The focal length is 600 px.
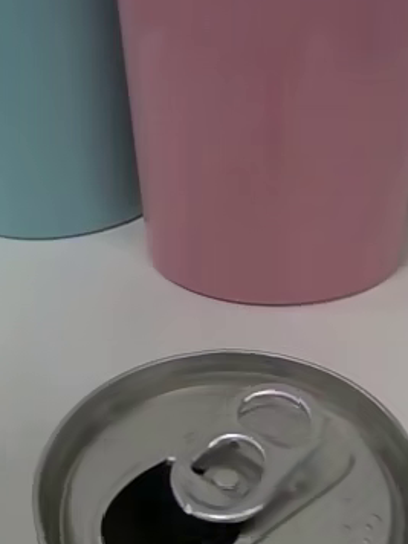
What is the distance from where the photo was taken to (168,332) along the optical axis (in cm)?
28.9

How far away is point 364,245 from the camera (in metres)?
0.304

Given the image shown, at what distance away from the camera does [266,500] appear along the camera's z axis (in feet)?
0.248

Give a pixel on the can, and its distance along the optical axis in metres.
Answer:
(231,524), 0.074 metres

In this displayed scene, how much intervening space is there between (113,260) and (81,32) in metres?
0.123

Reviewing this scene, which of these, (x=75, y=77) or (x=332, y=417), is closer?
(x=332, y=417)

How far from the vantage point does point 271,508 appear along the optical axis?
0.250 ft

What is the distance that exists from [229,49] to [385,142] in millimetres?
82

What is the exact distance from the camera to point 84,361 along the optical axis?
0.271 meters

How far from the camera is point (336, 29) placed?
0.818 feet

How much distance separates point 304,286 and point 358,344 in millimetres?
42

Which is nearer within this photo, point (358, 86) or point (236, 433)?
point (236, 433)

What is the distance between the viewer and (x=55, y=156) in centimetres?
35.7

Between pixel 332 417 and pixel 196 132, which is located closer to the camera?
pixel 332 417

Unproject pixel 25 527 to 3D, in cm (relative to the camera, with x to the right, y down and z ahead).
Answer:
(-6.0, 8.5, 18.9)

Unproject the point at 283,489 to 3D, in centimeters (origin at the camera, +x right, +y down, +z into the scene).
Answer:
(1.1, 2.9, 7.8)

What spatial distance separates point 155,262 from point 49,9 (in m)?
0.140

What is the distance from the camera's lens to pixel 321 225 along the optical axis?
0.289 meters
